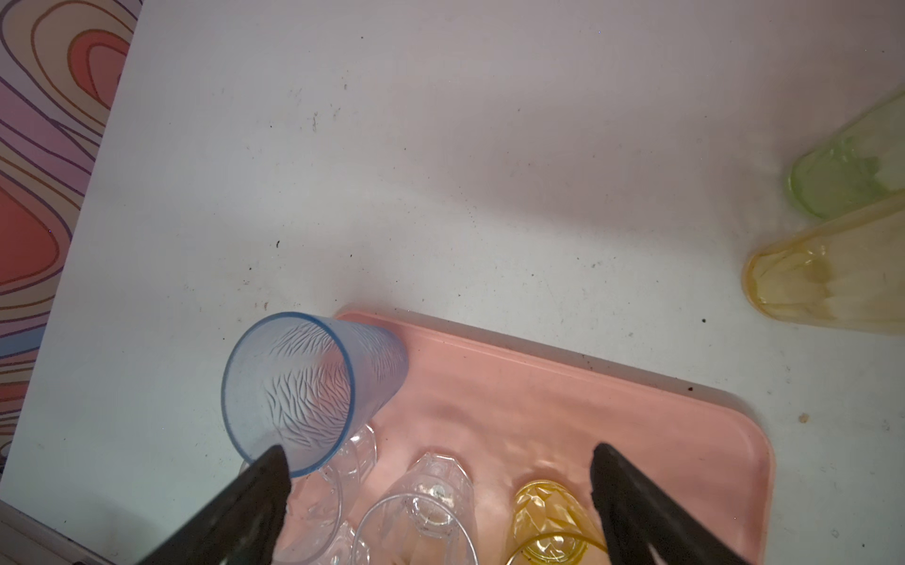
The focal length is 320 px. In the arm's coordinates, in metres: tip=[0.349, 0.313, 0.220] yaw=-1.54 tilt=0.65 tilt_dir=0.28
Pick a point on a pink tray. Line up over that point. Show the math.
Pink tray: pixel (510, 410)
Spot straight below the gripper: (478, 380)
Gap right in the picture ≈ 0.028 m
Gap up in the picture ≈ -0.024 m
Picture right, in the arm's axes = (cos(yaw), sin(yaw)) = (cos(-1.54), sin(-1.54)) = (0.031, -1.000)
Picture up, in the arm's axes = (-sin(yaw), cos(yaw)) = (1.000, 0.031)
Move = gap right × picture right + gap up × picture up = 0.028 × (0.031, -1.000) + (-0.024) × (1.000, 0.031) = (-0.023, -0.029) m
Goal = tip + move = (0.349, 0.313) + (-0.023, -0.029) = (0.326, 0.284) m
Distance to move = √((-0.023)² + (-0.029)²) = 0.037 m
Lined up before moving (within 0.02 m)? 0.037 ≥ 0.02, so no
